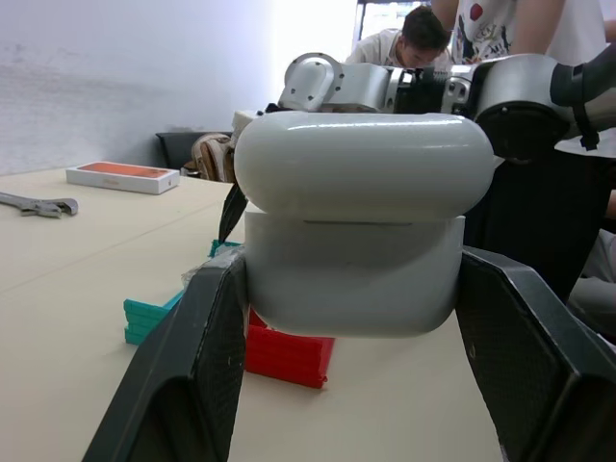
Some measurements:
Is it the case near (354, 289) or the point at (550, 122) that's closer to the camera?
the case near (354, 289)
